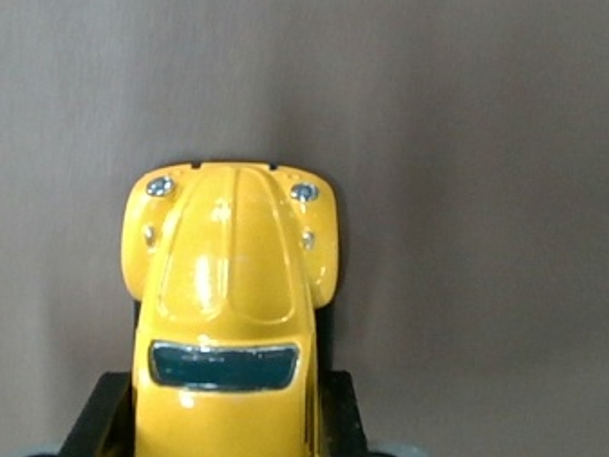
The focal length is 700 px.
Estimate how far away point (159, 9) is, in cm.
16.1
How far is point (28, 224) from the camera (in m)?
0.166
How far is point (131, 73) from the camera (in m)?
0.163
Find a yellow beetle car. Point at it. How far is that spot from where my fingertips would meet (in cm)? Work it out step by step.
Where the fingertips would meet: pixel (223, 409), depth ≈ 16.4 cm
Yellow beetle car: pixel (226, 374), depth ≈ 13.7 cm
Ahead = object depth − fingertip depth = 13.7 − 16.4 = -2.7 cm
Right of the fingertips ≈ 0.2 cm
Down from the fingertips ≈ -1.7 cm
Distance = √(ahead² + right² + down²) = √((-2.7)² + 0.2² + (-1.7)²) = 3.2 cm
